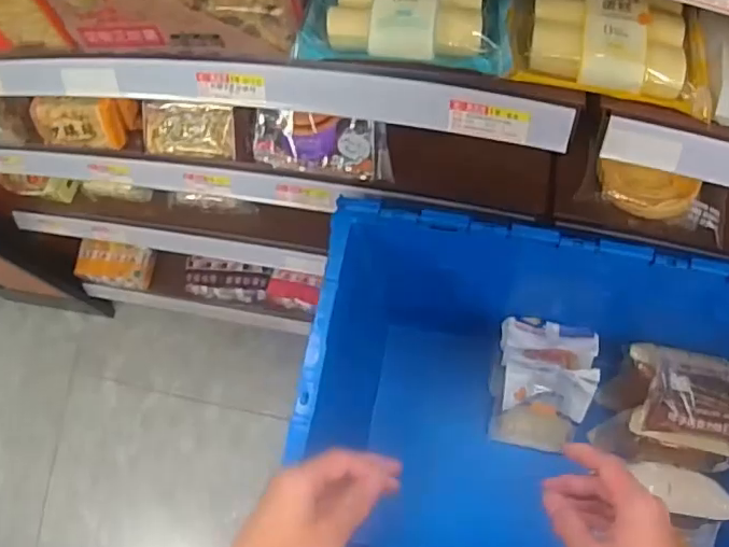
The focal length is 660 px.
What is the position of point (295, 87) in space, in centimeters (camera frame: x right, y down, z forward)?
(-5.7, -15.6, 53.8)

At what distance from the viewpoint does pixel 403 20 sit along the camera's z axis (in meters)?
0.474

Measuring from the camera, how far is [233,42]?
52.3 centimetres

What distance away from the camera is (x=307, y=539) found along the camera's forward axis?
372 millimetres

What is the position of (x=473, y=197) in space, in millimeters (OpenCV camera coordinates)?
(116, -82, 698)

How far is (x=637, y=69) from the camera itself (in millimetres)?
457

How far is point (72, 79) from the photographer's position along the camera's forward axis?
577mm

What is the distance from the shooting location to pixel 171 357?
1480mm

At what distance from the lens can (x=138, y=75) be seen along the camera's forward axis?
56.1 centimetres

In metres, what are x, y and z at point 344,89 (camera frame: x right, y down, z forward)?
(-0.015, -0.152, 0.533)

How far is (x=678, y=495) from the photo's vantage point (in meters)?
0.744

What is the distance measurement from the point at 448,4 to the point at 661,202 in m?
0.329

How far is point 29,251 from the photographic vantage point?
1.302m
